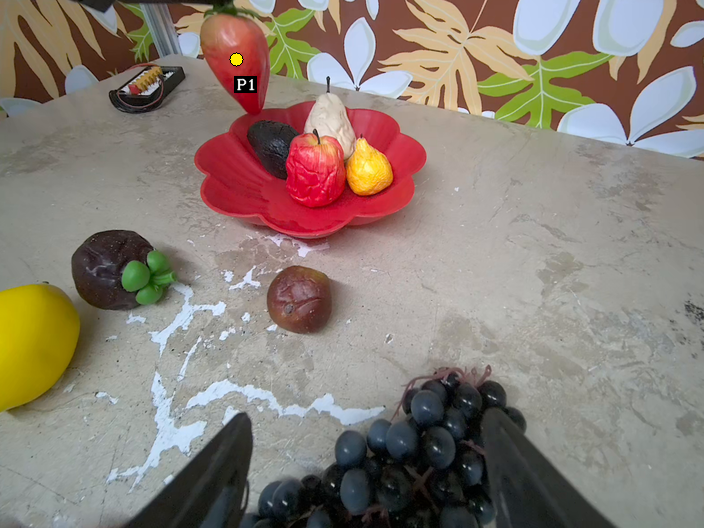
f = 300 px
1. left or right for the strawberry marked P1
left
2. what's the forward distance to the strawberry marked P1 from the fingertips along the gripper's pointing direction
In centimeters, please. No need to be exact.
23
